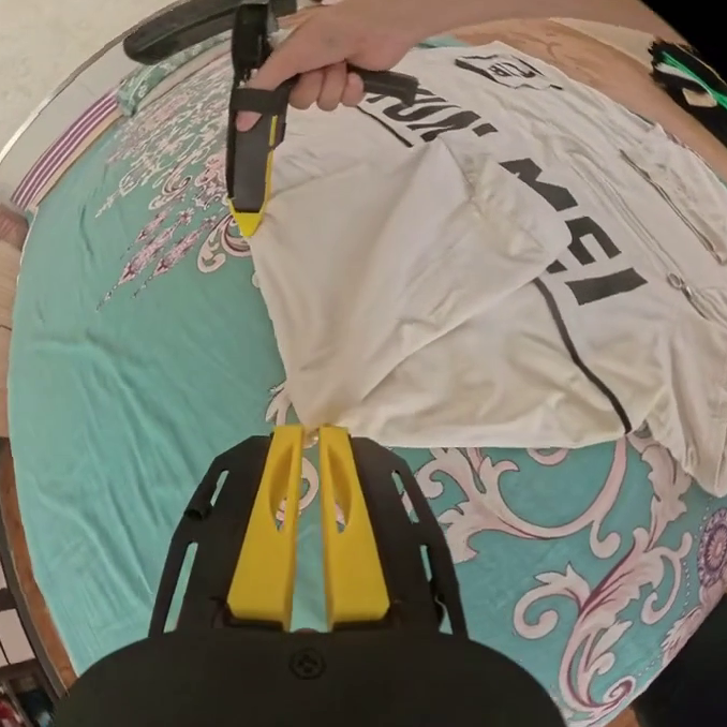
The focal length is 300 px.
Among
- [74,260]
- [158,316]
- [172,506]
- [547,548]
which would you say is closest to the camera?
[547,548]

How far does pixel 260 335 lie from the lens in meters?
0.21

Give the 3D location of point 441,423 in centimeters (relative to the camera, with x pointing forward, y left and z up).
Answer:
(16.4, -4.4, -3.1)

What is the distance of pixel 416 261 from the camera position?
201 millimetres

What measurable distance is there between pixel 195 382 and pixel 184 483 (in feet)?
0.25

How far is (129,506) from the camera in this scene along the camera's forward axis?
0.18m

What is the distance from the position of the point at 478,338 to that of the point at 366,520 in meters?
0.14

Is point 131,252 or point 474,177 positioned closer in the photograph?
point 474,177

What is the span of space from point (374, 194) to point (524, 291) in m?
0.14

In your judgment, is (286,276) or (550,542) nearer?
(550,542)

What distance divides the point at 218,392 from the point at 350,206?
0.18 m

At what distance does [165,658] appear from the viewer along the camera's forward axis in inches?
1.12

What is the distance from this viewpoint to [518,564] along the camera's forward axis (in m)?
0.12

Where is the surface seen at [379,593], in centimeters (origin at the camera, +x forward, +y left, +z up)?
(5.6, -0.5, -5.1)

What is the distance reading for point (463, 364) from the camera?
0.18 metres

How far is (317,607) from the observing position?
0.14 metres

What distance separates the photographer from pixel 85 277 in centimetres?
31.9

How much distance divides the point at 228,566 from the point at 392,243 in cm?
20.6

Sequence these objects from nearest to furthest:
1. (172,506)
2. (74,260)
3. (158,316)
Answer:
(172,506) → (158,316) → (74,260)

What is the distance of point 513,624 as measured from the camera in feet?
0.36

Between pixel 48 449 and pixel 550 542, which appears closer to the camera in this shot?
pixel 550 542

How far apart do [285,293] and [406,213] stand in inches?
4.16

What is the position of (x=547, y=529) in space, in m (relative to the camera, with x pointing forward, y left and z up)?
(0.128, -0.101, -0.079)
